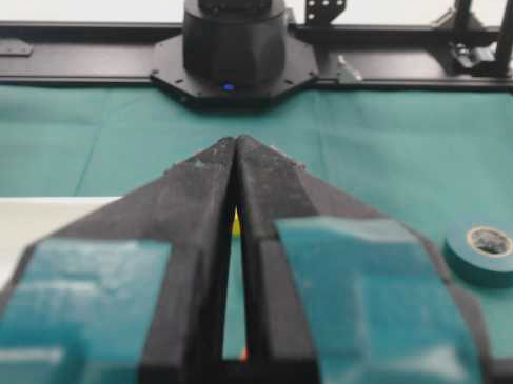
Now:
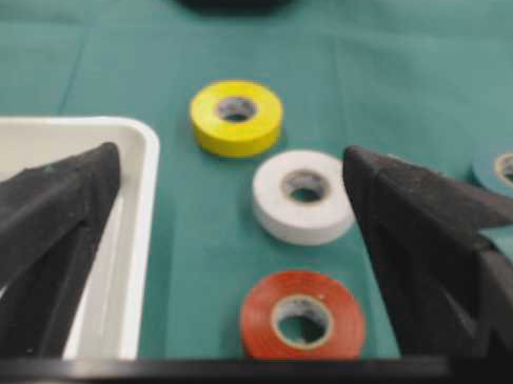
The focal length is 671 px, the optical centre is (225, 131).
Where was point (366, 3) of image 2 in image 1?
[349, 105]
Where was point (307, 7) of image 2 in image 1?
[296, 109]
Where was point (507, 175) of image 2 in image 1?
[479, 247]
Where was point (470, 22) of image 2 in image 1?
[443, 120]
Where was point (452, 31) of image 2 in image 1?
[427, 127]
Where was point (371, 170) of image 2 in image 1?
on the gripper
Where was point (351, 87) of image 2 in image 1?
[337, 175]
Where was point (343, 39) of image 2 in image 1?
[330, 135]
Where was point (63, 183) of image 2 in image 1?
on the gripper
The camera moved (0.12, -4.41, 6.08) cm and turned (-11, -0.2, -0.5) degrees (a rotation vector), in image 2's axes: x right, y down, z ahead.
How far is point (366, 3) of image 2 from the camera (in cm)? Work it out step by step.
Match in image 1: (349, 105)
Lens distortion: small
Corrected for the turn = (349, 105) rotated by (11, 0.2, 0.5) degrees = (356, -26)
Disparity in y = -26 - 3 = -29 px
Pixels from centre = -26 - 131 = -157 px
Depth = (focal length * move down - pixels from centre * move ahead) / disparity = (671 * (-4.41) - (-157) * 6.08) / (-29) = (-2959.11 - (-954.56)) / (-29) = -2004.55 / (-29) = 69.1 cm
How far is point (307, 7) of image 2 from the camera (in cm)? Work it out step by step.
Match in image 1: (296, 109)
Lens distortion: small
Corrected for the turn = (296, 109) rotated by (11, 0.2, 0.5) degrees = (301, -22)
Disparity in y = -22 - 7 = -29 px
Pixels from centre = -22 - 131 = -153 px
Depth = (focal length * move down - pixels from centre * move ahead) / disparity = (671 * (-4.41) - (-153) * 6.08) / (-29) = (-2959.11 - (-930.24)) / (-29) = -2028.87 / (-29) = 70.0 cm
